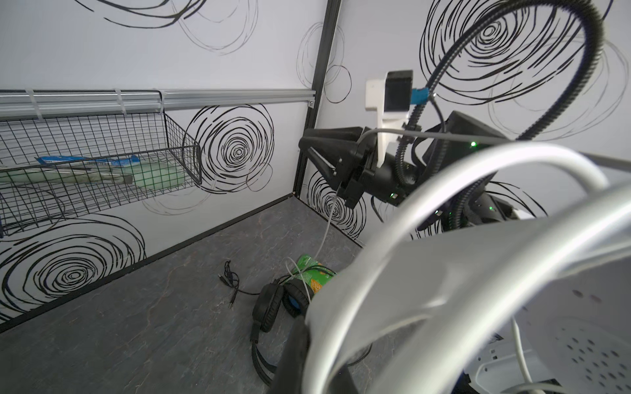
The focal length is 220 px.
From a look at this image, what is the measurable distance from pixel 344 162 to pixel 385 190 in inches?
2.39

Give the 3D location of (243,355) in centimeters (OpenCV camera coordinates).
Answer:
(-16.1, 33.2, 50.4)

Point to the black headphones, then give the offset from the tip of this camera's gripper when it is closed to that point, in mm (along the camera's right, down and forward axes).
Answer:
(270, 307), offset (-99, 182, 416)

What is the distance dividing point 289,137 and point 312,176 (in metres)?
0.20

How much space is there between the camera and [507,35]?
0.48 meters

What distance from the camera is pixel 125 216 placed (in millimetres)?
570

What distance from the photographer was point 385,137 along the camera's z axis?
0.815 ft

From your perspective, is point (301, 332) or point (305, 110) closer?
point (301, 332)

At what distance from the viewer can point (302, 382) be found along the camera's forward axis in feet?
0.21

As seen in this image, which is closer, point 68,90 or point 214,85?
point 68,90

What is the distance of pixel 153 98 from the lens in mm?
454

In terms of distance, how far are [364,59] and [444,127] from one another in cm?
56.6

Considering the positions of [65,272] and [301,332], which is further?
[65,272]

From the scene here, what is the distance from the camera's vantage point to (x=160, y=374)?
1.470 feet

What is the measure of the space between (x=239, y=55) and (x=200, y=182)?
13.23 inches

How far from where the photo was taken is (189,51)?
0.49 m

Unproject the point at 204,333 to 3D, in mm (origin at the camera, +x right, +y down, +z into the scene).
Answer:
(-256, 295, 520)

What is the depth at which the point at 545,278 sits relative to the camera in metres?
0.07
